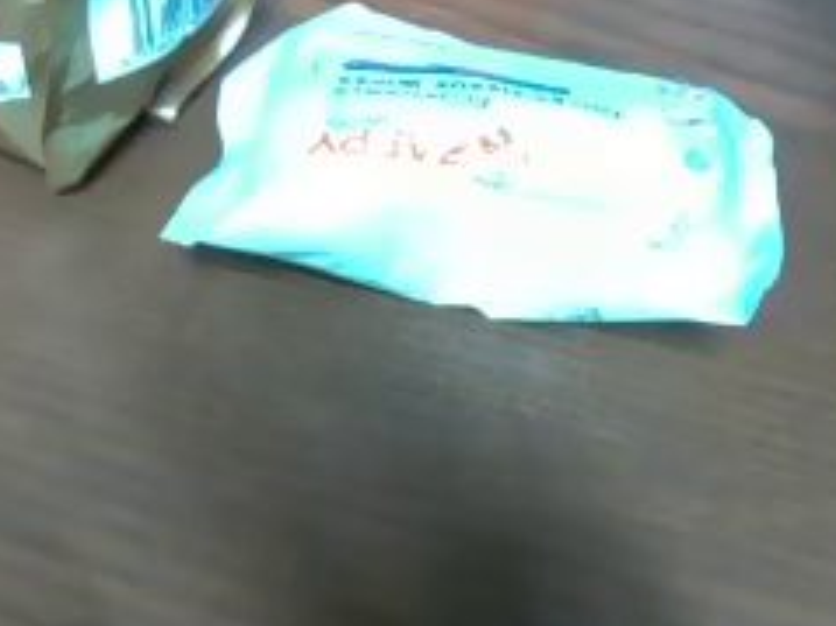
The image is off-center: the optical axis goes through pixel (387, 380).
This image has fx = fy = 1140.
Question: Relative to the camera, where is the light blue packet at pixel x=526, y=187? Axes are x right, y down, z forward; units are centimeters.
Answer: 2.8, -4.0, 23.4

